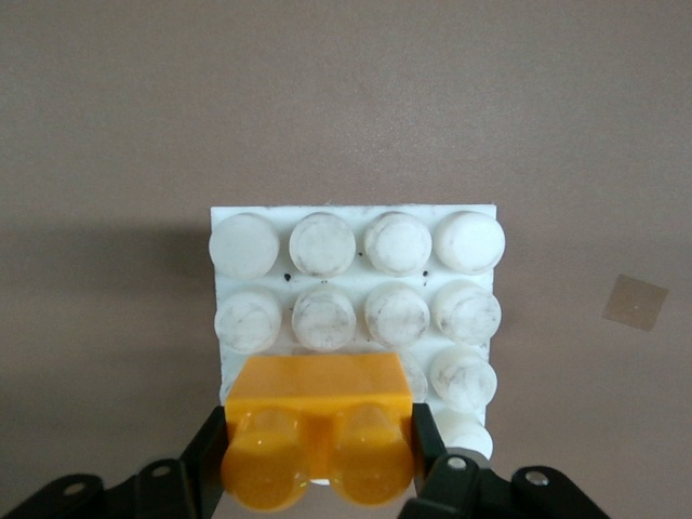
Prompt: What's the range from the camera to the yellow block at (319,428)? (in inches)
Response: 5.4

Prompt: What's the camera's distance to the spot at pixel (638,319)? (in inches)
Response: 8.2

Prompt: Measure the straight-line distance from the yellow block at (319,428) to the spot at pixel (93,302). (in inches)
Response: 4.8

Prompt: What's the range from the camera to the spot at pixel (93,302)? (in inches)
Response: 7.4

